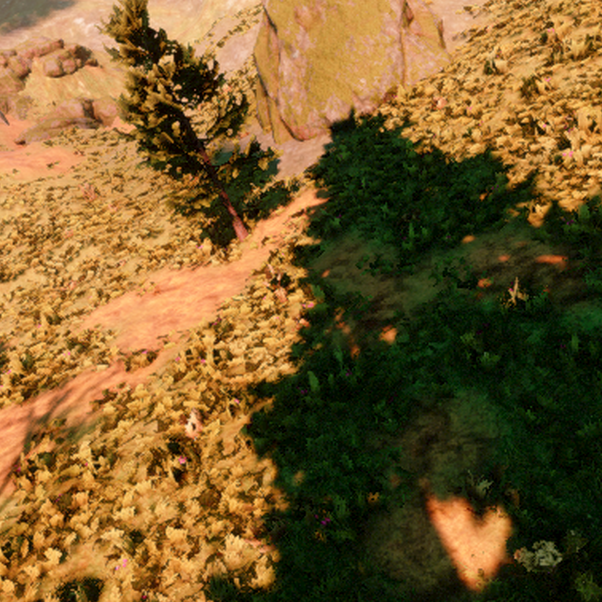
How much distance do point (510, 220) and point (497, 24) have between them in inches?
335

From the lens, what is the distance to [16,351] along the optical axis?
13.0 metres

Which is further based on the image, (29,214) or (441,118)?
(29,214)

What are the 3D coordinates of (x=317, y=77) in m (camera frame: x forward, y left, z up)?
(14.49, -0.49, 6.56)

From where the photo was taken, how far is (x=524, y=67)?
11.7 m

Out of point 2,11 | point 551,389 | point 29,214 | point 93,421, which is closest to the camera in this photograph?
point 551,389

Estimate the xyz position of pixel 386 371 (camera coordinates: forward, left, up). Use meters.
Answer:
(6.95, -1.15, -0.94)

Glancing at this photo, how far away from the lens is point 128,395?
29.1 feet

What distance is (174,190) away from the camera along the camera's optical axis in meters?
17.2

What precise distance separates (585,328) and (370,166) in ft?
25.4

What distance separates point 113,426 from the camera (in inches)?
325

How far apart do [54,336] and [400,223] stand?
898 cm

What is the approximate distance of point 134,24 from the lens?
34.1 feet

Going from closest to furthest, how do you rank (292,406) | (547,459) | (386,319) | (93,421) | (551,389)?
(547,459)
(551,389)
(292,406)
(386,319)
(93,421)

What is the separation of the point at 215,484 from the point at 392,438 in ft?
7.68

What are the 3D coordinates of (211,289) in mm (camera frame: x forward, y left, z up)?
(11969, 2109, 314)

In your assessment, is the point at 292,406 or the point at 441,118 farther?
the point at 441,118

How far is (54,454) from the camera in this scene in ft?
26.9

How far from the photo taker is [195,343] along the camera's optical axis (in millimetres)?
9795

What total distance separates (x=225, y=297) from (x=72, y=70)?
32126 mm

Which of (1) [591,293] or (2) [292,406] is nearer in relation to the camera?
(1) [591,293]

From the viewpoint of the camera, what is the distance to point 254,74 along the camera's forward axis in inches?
767

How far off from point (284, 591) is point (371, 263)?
6059 mm
